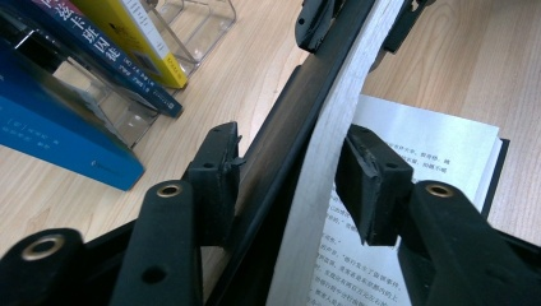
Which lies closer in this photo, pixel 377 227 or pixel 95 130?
pixel 377 227

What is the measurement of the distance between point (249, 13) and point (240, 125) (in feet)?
0.52

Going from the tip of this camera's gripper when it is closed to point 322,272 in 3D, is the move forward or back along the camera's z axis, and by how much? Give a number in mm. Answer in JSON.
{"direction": "forward", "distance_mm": 69}

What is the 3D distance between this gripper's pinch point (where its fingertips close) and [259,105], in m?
0.16

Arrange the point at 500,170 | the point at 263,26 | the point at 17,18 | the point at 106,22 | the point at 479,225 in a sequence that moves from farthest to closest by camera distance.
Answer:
1. the point at 263,26
2. the point at 106,22
3. the point at 17,18
4. the point at 500,170
5. the point at 479,225

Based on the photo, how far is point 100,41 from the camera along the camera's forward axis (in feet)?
0.66

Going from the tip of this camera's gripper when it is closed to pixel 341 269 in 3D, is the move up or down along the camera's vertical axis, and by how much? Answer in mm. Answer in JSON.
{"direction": "down", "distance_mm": 68}

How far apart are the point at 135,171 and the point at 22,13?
0.468 ft

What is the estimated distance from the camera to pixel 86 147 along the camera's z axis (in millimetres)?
216

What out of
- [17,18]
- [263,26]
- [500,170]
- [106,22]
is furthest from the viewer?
[263,26]

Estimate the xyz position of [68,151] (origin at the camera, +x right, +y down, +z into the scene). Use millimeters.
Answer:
(-152, -2, 206)

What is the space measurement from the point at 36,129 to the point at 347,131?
0.20 metres

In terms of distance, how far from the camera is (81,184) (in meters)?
0.29

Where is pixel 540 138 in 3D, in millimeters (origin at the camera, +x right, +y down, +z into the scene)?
(179, -10, 182)

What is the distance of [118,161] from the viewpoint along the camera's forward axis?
0.24 metres

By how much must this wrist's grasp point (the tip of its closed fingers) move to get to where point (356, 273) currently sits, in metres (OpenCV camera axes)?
(0.045, 0.069, 0.063)

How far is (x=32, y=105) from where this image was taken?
18.9 cm

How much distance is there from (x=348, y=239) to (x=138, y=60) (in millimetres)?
265

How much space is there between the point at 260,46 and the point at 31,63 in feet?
0.78

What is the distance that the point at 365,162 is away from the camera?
83 mm

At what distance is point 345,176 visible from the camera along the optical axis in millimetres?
92

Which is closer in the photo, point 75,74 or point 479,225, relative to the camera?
point 479,225

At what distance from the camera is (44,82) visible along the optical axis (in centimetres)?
26.1

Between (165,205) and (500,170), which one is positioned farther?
(500,170)

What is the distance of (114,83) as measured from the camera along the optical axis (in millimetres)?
261

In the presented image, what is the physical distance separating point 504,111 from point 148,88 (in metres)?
0.28

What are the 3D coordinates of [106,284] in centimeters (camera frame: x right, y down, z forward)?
(-3.7, 3.0, 6.2)
